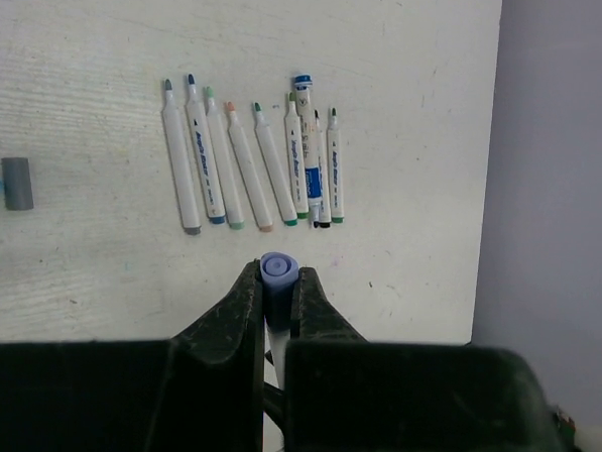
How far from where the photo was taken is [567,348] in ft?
2.01

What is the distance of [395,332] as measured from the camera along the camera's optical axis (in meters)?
0.51

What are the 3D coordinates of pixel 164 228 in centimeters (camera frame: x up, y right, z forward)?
(-0.2, -10.1, 29.4)

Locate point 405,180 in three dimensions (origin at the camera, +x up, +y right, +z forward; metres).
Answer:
(0.055, 0.127, 0.480)

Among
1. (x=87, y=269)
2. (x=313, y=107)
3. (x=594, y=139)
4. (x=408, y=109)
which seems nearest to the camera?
(x=87, y=269)

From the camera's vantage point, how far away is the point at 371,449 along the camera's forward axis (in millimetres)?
29

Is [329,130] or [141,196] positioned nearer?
[141,196]

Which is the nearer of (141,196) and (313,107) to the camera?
(141,196)

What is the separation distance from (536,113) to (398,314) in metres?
0.38

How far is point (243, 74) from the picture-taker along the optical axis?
0.32m

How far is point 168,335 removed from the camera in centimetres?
30.8

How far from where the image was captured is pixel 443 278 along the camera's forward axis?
0.57m

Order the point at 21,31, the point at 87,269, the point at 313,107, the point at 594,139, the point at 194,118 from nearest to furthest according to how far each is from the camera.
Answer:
the point at 21,31 → the point at 87,269 → the point at 194,118 → the point at 313,107 → the point at 594,139

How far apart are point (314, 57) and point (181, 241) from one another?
205 millimetres

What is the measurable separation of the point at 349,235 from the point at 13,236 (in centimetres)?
29.8

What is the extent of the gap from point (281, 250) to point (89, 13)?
0.23m

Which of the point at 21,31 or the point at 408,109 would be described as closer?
the point at 21,31

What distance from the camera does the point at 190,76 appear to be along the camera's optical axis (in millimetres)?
285

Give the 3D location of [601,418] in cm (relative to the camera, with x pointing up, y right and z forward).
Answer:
(-29.0, 45.4, 59.1)

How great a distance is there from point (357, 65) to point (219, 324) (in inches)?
14.58

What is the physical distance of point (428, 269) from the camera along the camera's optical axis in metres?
0.54

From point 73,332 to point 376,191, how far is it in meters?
0.32

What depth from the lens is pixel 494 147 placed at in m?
0.65
